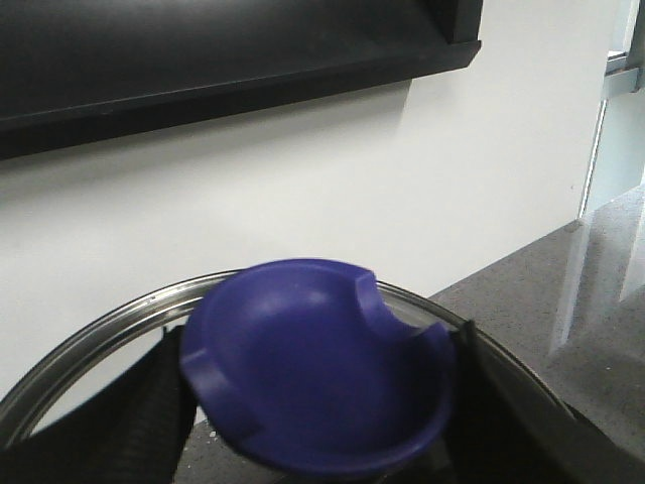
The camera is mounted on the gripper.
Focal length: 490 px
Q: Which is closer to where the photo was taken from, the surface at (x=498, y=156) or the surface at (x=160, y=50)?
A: surface at (x=160, y=50)
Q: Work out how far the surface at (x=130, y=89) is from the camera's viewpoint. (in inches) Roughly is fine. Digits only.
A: 12
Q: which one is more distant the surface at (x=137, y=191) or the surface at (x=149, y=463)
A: surface at (x=137, y=191)
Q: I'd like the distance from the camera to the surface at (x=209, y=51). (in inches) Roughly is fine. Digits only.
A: 13
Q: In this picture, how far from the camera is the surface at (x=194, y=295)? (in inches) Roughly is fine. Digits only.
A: 7
